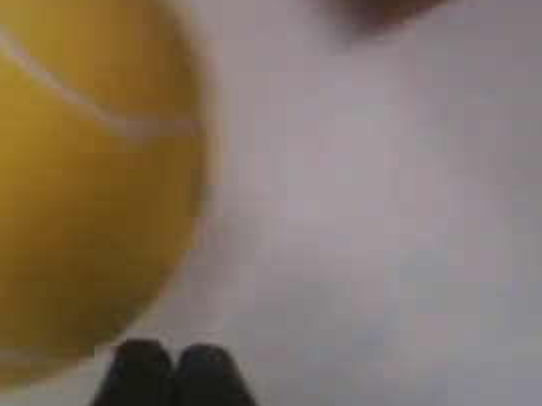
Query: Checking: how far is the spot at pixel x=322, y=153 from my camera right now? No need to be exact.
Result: 21 cm.
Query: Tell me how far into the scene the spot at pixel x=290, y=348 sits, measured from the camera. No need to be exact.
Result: 20 cm.
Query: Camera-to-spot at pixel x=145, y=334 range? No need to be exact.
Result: 19 cm.
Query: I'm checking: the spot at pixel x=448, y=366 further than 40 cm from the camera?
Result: No.
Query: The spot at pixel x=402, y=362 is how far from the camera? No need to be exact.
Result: 21 cm.
